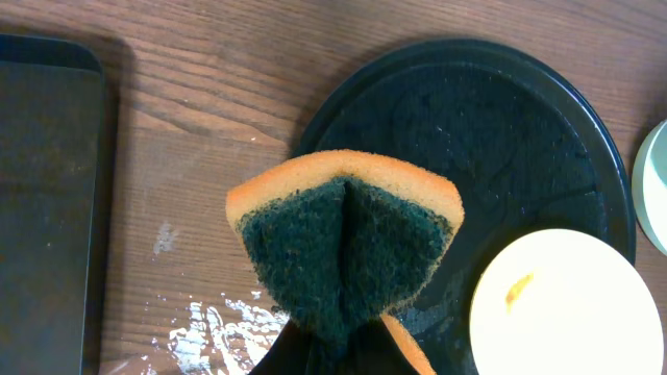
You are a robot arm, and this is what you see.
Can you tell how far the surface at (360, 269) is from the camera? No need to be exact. about 0.07 metres
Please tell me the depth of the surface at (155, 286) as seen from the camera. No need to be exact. about 0.27 metres
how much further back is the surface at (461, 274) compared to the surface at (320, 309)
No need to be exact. about 0.25 metres
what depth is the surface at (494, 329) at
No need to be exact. about 0.31 metres
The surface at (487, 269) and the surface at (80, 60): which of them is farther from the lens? the surface at (487, 269)
